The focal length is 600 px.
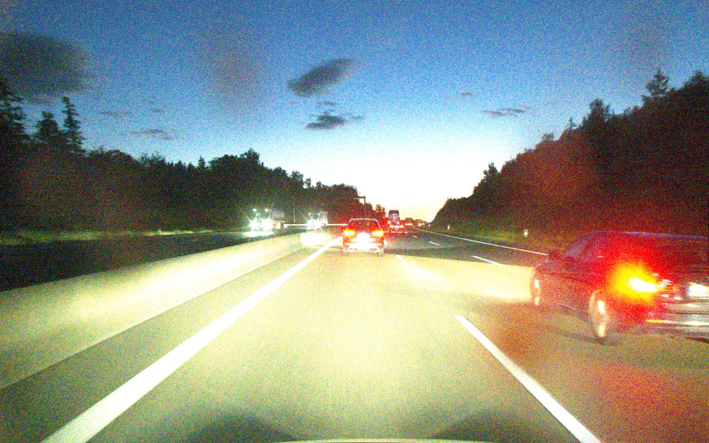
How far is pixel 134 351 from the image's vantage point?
6858mm

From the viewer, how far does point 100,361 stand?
6.38 metres

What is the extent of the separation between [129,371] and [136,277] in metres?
3.15

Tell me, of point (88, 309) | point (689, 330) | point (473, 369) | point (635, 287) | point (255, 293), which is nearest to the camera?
point (689, 330)

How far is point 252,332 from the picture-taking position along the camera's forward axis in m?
8.28

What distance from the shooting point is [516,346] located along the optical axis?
755 centimetres

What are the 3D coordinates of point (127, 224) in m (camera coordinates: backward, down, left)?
(-68.27, 0.75, 26.69)

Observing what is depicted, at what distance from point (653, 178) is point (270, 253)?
102 feet

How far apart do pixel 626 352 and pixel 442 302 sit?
473 centimetres

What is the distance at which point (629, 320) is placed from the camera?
6953 mm

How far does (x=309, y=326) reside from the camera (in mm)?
8704

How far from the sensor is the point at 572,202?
52.2 metres

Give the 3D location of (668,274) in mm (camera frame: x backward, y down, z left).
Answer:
(-6363, 572, -3285)

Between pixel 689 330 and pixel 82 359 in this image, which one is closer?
pixel 689 330

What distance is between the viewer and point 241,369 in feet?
20.3

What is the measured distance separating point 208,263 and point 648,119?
61168mm

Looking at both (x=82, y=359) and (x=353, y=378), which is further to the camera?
(x=82, y=359)

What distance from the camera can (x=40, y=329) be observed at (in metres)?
6.14

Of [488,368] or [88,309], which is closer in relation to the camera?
[488,368]

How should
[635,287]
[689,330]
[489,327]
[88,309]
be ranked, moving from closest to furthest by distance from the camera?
1. [689,330]
2. [635,287]
3. [88,309]
4. [489,327]

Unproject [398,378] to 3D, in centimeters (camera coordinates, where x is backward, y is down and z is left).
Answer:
(-592, 152, -38)

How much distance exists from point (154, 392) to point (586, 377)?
4.19 metres

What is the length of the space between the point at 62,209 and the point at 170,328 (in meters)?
72.8
